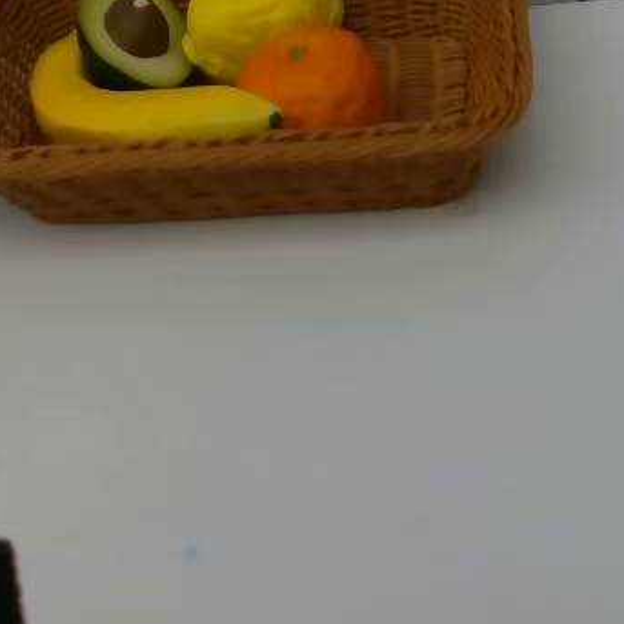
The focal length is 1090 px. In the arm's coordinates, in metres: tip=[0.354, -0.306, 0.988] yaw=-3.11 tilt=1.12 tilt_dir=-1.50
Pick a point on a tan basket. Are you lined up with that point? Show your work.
Tan basket: at (213, 177)
Spot straight below the gripper: below the image
Gap right in the image ≈ -0.124 m
Gap up in the image ≈ 0.342 m
Image right, in the arm's axes = (cos(yaw), sin(yaw)) = (cos(-3.11), sin(-3.11)) = (-1.000, -0.032)
Image up, in the arm's axes = (-sin(yaw), cos(yaw)) = (0.032, -1.000)
Move = gap right * image right + gap up * image up = -0.124 * (-1.000, -0.032) + 0.342 * (0.032, -1.000) = (0.135, -0.338) m
Goal = tip + move = (0.354, -0.306) + (0.135, -0.338) = (0.489, -0.644) m
Length of the move = sqrt(0.135^2 + (-0.338)^2) = 0.364 m
Lined up (within 0.02 m)? 0.364 >= 0.02, so no
